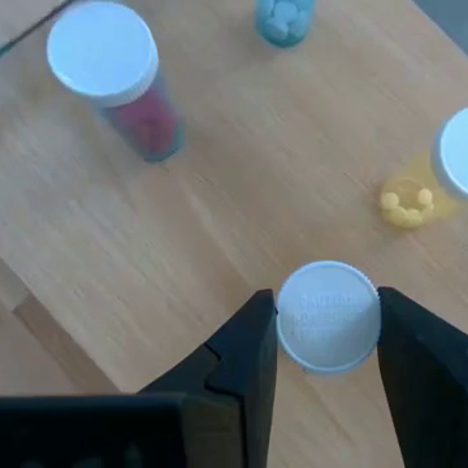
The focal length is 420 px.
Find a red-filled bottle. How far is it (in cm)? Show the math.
Location: (104, 64)
Endpoints: (98, 107), (155, 43)
Size in the image = √((155 - 98)² + (107 - 43)²) = 86 px
True size ≈ 2.2 cm
Distance from the camera = focal length × true size / size in the image = 420 × 2.2 / 86 = 10.7 cm
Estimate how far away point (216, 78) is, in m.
0.173
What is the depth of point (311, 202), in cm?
17.2
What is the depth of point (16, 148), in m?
0.161
